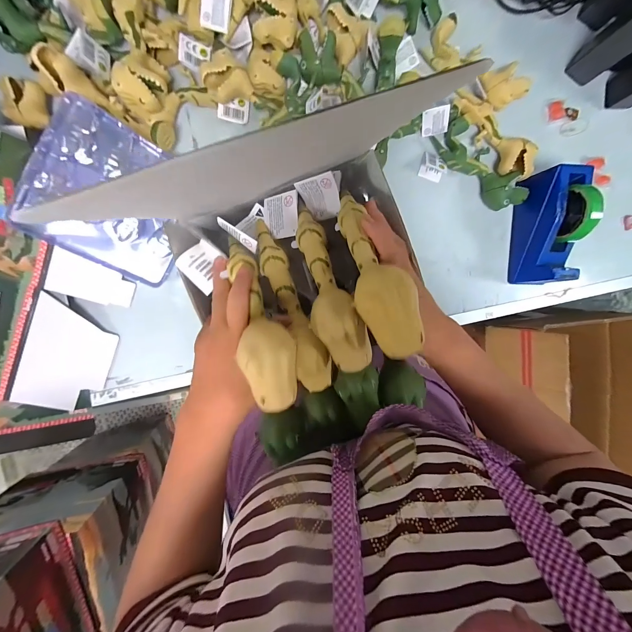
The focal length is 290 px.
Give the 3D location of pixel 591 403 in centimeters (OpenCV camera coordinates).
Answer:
(86.5, 27.4, 90.4)

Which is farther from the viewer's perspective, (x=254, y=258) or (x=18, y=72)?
(x=18, y=72)

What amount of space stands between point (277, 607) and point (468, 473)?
0.478 ft

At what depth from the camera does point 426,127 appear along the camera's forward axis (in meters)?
0.536

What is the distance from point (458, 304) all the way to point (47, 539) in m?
0.752

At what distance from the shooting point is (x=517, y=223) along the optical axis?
57.7 cm

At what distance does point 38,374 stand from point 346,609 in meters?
0.635

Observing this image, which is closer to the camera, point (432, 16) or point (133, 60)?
point (133, 60)

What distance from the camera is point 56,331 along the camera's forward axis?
516 millimetres

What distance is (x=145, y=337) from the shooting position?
0.567 m

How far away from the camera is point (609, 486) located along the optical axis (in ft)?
0.703

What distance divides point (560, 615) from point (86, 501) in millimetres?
603

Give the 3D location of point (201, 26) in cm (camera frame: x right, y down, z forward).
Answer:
(-18.2, -46.2, 45.9)

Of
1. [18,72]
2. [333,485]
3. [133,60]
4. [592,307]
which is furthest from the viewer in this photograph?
[592,307]

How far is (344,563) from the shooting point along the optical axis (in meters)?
0.173

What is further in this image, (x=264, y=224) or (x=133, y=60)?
(x=133, y=60)

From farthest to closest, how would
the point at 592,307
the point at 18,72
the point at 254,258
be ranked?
the point at 592,307 > the point at 18,72 > the point at 254,258

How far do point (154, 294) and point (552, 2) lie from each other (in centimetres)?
89.2

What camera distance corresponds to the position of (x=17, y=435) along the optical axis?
532 millimetres

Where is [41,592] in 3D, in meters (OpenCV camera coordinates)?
(-0.327, 0.329, 0.347)

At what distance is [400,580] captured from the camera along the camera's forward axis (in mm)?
162

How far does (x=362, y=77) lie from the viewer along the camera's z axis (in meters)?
0.523

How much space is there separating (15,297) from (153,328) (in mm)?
209
